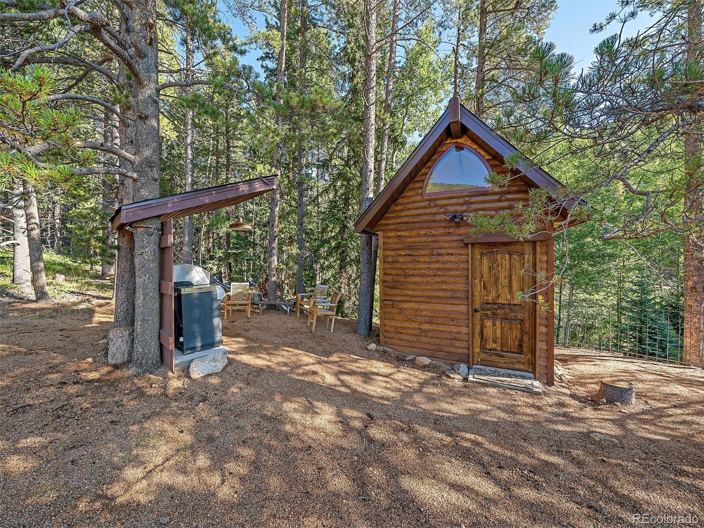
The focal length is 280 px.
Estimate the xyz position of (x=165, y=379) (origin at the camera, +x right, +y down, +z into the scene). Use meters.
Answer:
(-2.67, 1.65, 4.00)

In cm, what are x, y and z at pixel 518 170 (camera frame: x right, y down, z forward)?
(274, -154, 459)

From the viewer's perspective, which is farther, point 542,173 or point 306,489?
point 542,173

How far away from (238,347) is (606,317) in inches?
510

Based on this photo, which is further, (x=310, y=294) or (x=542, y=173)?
(x=310, y=294)

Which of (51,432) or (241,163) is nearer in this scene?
(51,432)

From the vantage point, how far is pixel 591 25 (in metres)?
2.84

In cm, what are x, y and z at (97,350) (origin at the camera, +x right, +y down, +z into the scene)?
(-430, 145, 472)

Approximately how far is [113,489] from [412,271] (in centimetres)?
509

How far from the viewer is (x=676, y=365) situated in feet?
19.5

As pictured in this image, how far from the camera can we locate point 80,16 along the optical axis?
3.41 m

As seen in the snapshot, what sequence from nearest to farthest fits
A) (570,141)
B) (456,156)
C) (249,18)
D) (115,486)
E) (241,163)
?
(115,486), (570,141), (456,156), (249,18), (241,163)

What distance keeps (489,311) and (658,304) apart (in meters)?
7.72

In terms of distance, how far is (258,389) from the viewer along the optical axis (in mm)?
3998

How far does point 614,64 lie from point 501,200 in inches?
110

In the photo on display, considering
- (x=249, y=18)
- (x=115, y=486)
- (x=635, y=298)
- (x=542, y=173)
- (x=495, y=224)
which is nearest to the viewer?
(x=115, y=486)

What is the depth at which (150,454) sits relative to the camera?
2.66 m

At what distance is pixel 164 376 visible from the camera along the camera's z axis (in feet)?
13.3

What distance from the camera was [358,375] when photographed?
15.5ft

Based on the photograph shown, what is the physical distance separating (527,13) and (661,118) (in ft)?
22.7

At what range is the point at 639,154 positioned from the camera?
95.3 inches

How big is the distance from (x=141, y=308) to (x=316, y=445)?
324cm

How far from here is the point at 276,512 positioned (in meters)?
2.13
